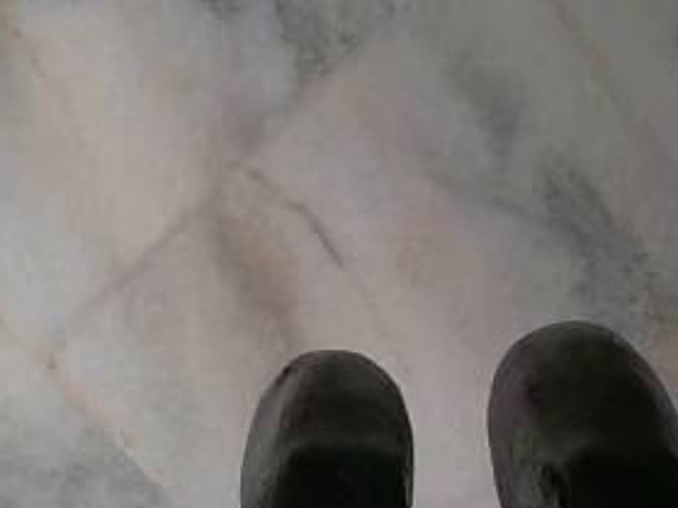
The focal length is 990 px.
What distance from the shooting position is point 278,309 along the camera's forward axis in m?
0.70

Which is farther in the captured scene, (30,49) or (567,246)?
(30,49)

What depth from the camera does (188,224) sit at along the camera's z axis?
722mm

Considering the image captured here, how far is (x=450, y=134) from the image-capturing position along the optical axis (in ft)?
2.29

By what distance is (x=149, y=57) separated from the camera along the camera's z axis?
29.52 inches

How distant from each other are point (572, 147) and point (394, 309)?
163mm

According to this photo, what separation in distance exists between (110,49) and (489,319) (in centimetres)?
33.9

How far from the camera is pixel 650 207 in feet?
2.18

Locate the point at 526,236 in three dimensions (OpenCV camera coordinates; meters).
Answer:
(0.126, -0.010, 0.677)

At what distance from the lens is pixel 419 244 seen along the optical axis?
0.69 m

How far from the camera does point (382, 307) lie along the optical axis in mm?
686

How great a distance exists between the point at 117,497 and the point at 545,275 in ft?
1.09

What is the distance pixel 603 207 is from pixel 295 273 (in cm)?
21.4

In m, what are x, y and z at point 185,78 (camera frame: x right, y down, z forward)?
(-0.110, -0.123, 0.742)

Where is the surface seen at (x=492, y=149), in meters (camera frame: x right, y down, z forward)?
(0.104, -0.070, 0.692)

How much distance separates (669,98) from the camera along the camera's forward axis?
677 mm

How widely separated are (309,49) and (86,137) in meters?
0.17

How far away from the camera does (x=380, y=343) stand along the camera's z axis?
0.68 m

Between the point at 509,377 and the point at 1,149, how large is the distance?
2.346 feet
